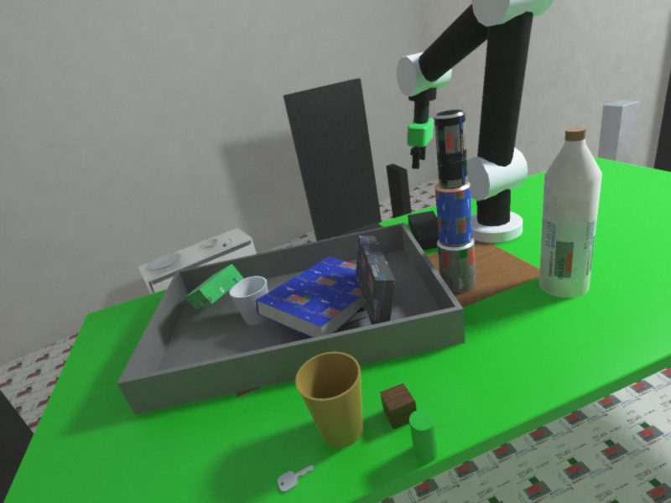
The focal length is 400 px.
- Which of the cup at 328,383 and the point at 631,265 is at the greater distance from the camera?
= point at 631,265
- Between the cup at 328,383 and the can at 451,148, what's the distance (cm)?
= 45.4
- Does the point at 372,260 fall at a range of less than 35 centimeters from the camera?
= no
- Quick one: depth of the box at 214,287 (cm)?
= 83.7
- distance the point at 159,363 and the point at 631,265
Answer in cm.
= 99.0
